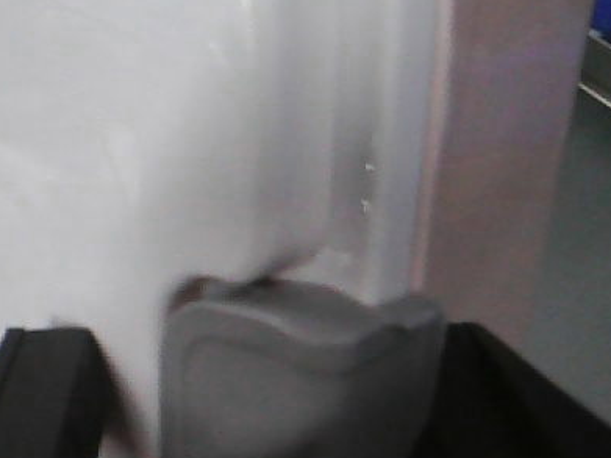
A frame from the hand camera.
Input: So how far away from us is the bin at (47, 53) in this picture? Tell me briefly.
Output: Close to 9.5 cm.
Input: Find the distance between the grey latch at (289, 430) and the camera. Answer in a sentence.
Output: Its depth is about 8.7 cm.
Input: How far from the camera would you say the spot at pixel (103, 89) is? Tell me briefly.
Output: Estimated at 9.5 cm.
